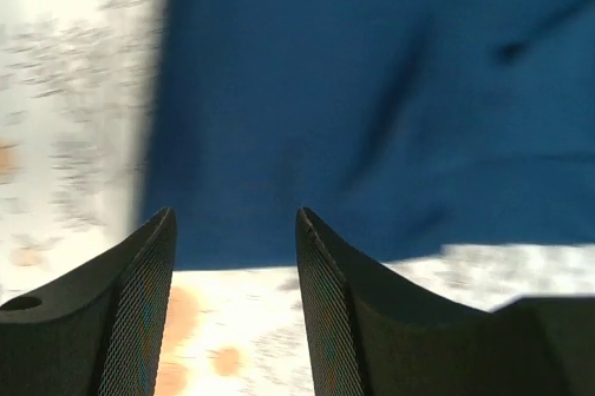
Operator: hmm, the blue cloth at <388, 61>... left of my hand or right?
Robot: right
Operator: What depth would a depth sensor at the camera report for the blue cloth at <388, 61> in centimeters? Digits only.
Robot: 26.1
